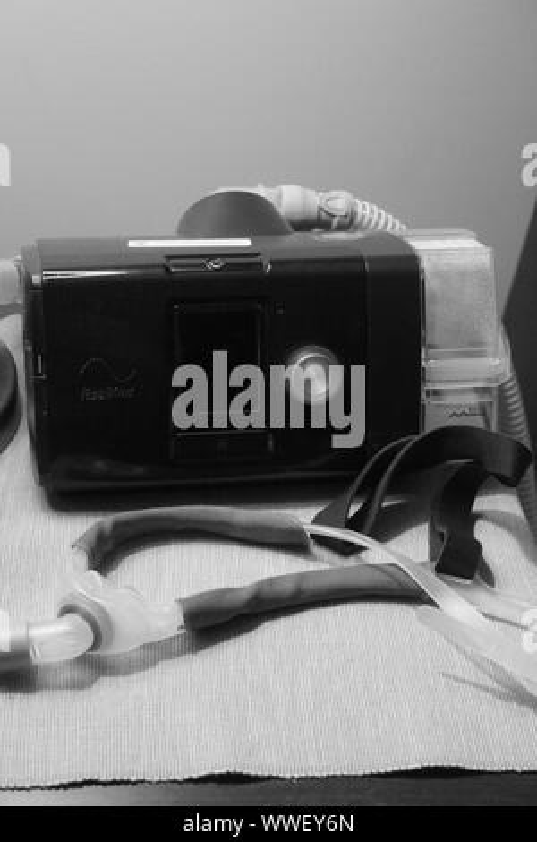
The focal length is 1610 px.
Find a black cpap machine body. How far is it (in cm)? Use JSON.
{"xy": [247, 326], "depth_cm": 84.3}
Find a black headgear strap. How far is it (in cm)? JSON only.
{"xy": [448, 500], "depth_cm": 82.5}
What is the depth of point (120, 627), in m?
0.721
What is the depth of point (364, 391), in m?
0.856
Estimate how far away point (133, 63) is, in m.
1.102
